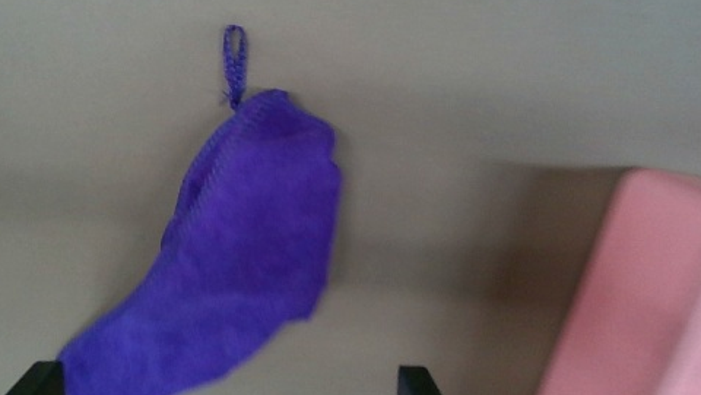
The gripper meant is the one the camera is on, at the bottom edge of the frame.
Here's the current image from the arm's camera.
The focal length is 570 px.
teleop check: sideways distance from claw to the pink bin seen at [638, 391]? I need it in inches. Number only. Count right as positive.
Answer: +7.8
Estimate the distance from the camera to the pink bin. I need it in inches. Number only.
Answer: 11.2
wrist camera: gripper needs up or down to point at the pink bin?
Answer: down
